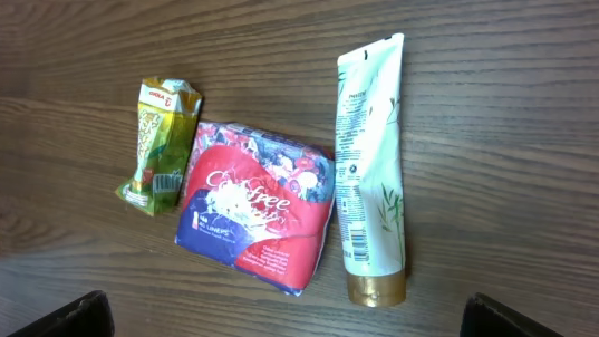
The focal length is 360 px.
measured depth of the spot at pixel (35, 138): 18.3 inches.
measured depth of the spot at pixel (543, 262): 11.3 inches.
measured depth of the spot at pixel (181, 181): 15.0 inches.
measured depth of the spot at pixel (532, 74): 11.4 inches.
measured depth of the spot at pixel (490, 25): 11.7 inches.
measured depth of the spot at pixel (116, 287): 16.7 inches.
